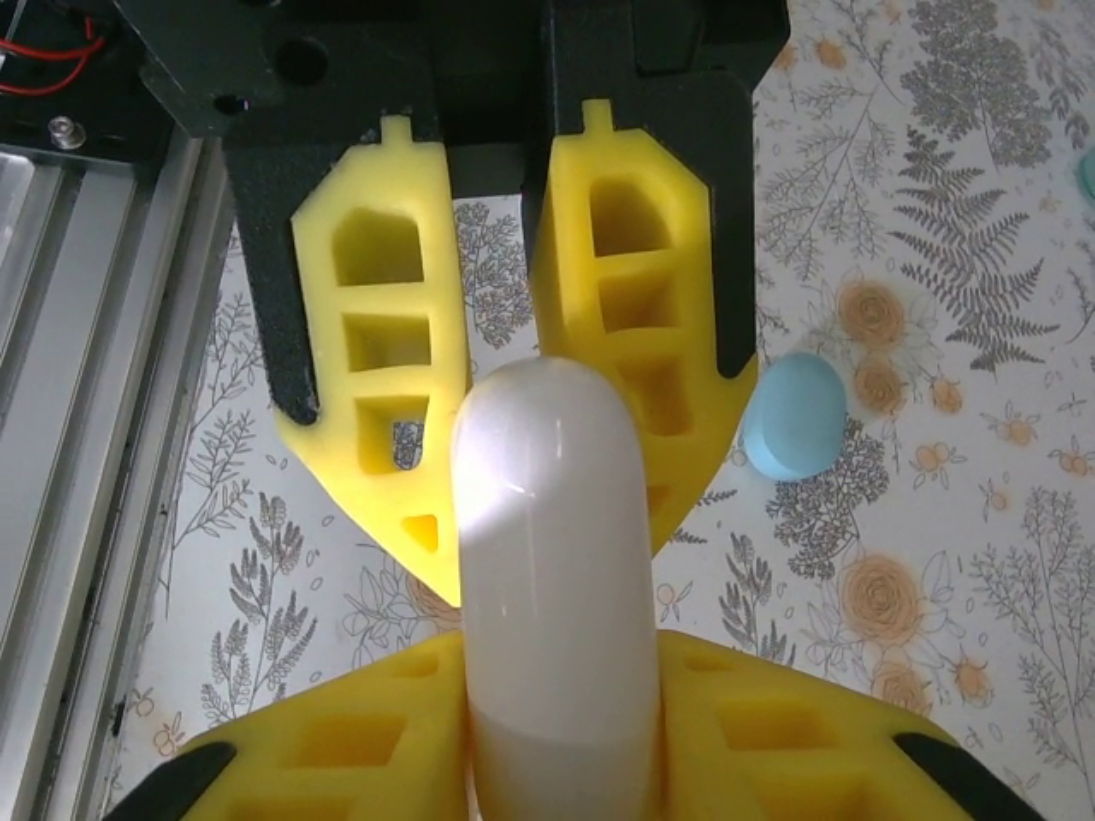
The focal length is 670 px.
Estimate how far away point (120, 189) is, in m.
0.297
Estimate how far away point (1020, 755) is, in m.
0.296
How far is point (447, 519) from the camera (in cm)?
9.0
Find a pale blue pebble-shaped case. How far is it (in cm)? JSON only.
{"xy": [793, 435], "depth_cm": 29.3}
